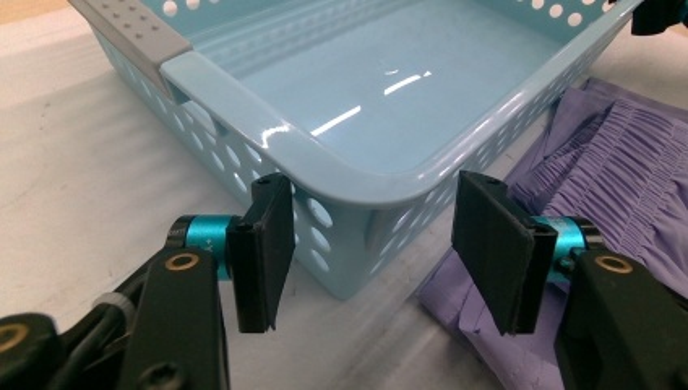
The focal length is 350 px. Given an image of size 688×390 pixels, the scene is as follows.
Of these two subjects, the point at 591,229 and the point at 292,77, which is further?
the point at 292,77

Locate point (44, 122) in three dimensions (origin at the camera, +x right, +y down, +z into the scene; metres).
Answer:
(-0.152, -0.037, 0.177)

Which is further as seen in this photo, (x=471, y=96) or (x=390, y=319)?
(x=471, y=96)

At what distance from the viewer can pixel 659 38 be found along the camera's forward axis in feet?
0.993

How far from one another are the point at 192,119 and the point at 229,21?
142 mm

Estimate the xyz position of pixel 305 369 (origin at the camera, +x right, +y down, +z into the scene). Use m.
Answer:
(-0.013, 0.061, 0.123)

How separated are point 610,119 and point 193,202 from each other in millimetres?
209

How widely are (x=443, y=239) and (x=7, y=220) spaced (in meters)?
0.185

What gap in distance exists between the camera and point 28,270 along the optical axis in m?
0.133

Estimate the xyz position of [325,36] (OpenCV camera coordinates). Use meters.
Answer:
(-0.013, -0.111, 0.245)

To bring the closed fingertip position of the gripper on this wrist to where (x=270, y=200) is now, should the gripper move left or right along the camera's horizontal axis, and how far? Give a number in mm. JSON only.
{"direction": "left", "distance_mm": 27}

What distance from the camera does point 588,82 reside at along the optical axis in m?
0.247

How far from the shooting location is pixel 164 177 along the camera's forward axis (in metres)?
0.164

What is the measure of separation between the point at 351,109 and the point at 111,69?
0.143 metres

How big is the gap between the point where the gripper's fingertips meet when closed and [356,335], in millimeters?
55

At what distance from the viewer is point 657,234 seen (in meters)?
0.140

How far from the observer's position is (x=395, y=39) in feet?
0.827

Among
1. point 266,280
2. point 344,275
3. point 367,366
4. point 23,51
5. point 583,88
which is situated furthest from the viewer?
point 583,88

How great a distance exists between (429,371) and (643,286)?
8.4 centimetres

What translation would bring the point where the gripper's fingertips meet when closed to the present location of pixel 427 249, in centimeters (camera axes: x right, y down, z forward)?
(2.7, 2.2, 4.5)

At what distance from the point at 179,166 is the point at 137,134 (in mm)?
33

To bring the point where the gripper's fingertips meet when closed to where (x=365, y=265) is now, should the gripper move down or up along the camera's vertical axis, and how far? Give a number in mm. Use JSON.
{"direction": "down", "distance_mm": 19}

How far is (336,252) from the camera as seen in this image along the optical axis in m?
0.096

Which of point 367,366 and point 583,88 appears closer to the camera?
point 367,366

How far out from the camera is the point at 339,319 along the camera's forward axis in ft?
0.441

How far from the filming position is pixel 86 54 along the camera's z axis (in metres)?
0.211

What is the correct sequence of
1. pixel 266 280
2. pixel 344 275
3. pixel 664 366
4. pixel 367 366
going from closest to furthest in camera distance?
pixel 664 366 < pixel 266 280 < pixel 344 275 < pixel 367 366
